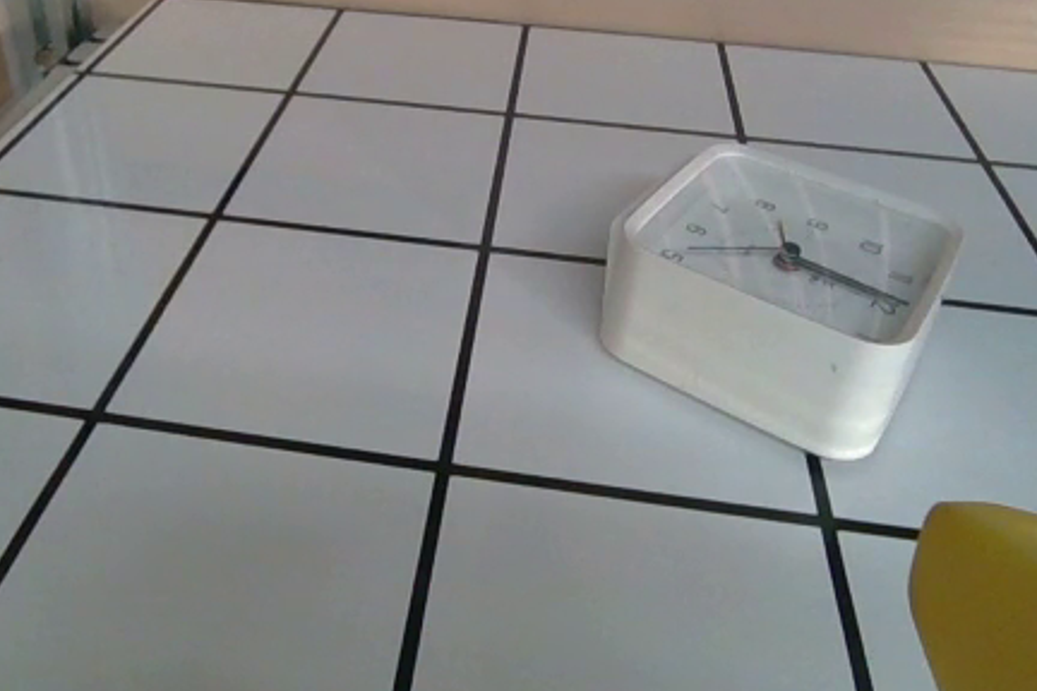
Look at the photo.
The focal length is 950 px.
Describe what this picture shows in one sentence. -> A white clock lies face up on a white tiled surface with dark grout lines, and part of a yellow object shows at the lower right edge.
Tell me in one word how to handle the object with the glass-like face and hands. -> Gently
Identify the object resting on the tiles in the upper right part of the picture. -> It is a white analog clock with rounded corners.
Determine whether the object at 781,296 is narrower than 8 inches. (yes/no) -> yes
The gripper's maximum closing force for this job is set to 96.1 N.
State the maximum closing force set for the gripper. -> The maximum closing force is set to 96.1 N.
